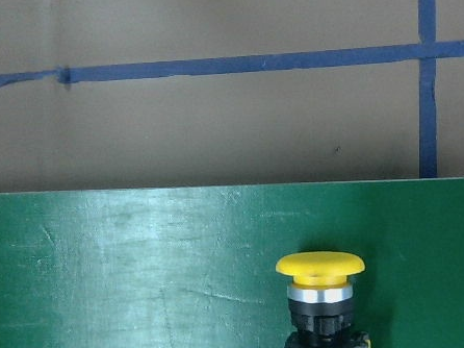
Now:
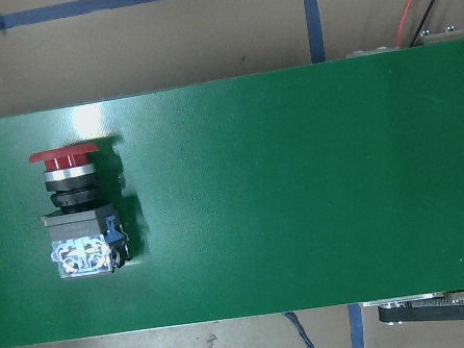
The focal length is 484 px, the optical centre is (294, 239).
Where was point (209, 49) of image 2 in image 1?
[299, 134]
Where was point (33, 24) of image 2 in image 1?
[102, 82]
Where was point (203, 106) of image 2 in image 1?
[291, 212]
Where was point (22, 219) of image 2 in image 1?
[47, 316]
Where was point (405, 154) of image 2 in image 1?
out of view
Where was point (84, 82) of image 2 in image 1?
[148, 154]
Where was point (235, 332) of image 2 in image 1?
out of view
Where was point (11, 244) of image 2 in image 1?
[29, 344]
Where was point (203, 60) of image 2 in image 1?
[289, 146]
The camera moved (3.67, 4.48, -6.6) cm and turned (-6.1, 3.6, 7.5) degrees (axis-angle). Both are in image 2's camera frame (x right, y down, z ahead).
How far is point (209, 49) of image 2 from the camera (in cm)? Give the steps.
In image 1: (299, 134)
Lens distortion: small
With the camera's turn undone = (299, 134) rotated by (6.1, -3.6, -7.5) degrees = (251, 81)
Parallax in x = 251 − 209 = 42 px
Pixels from centre = 251 − 294 = -43 px
Depth = (focal length × move right − pixels from centre × move ahead) ÷ parallax = (484 × 3.67 − (-43) × (-6.6)) ÷ 42 = (1776.28 − 283.8) ÷ 42 = 1492.48 ÷ 42 = 35.5 cm
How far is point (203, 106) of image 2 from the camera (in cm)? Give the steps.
In image 1: (291, 212)
Lens distortion: small
With the camera's turn undone = (291, 212) rotated by (6.1, -3.6, -7.5) degrees = (253, 162)
Parallax in y = 162 − 106 = 56 px
Pixels from centre = 162 − 239 = -77 px
Depth = (focal length × move down − pixels from centre × move ahead) ÷ parallax = (484 × 4.48 − (-77) × (-6.6)) ÷ 56 = (2168.32 − 508.2) ÷ 56 = 1660.12 ÷ 56 = 29.6 cm
